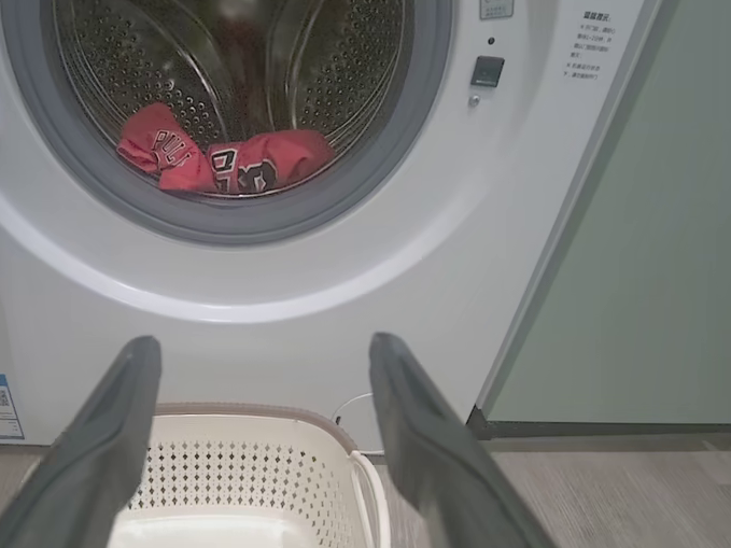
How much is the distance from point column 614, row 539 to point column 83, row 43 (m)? 0.823
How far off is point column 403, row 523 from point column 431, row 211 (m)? 0.393
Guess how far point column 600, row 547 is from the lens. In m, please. 0.683
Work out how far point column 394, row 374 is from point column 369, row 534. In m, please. 0.430
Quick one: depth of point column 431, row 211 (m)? 0.529
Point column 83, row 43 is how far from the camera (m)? 0.427
